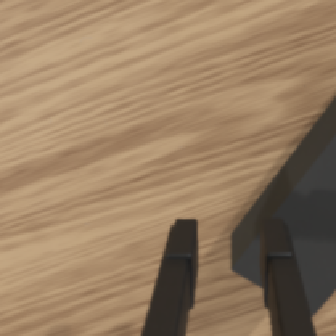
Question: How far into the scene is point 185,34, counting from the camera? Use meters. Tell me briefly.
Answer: Point 185,34 is at a depth of 0.159 meters.

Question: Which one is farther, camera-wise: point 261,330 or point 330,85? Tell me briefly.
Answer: Of point 261,330 and point 330,85, the more distant from the viewpoint is point 261,330.

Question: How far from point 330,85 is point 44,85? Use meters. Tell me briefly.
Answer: Straight-line distance, point 44,85 to point 330,85: 0.136 meters.

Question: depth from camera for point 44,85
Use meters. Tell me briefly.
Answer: Along the camera's viewing axis, point 44,85 is 0.181 meters out.

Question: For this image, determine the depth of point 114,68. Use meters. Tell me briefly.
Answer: In camera coordinates, point 114,68 has a depth of 0.172 meters.

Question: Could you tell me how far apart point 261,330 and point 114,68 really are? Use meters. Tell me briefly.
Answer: Point 261,330 and point 114,68 are 0.167 meters apart.

